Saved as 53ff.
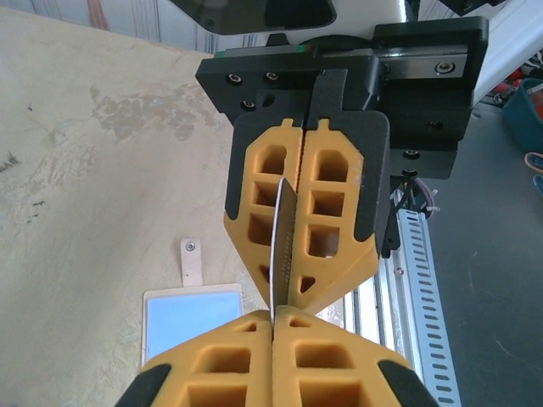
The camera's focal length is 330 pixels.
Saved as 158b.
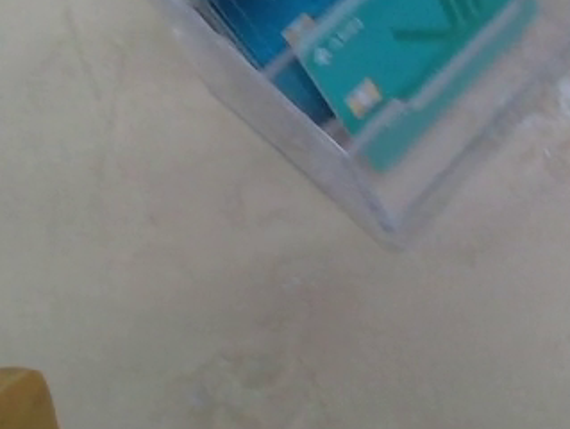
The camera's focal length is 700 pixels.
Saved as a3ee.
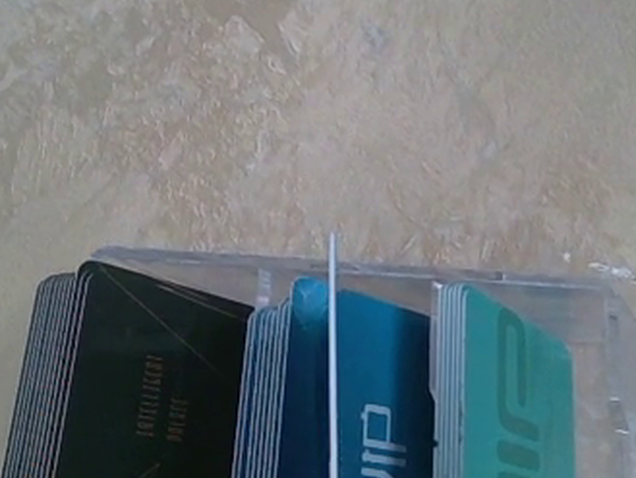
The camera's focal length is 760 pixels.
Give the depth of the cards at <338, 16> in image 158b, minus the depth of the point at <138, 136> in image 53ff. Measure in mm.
-273
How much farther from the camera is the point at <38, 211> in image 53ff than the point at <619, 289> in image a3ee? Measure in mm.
193
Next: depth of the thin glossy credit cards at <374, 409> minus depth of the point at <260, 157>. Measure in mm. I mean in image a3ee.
-82
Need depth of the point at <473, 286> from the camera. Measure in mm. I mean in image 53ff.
442
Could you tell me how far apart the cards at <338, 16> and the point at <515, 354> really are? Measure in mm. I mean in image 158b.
114
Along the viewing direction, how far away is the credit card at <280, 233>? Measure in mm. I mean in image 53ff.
95
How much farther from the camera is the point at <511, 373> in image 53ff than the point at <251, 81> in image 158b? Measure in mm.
177
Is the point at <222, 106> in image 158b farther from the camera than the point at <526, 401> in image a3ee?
yep
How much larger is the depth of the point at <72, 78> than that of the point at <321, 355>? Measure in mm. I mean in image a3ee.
113
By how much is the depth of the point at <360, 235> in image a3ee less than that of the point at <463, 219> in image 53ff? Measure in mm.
297
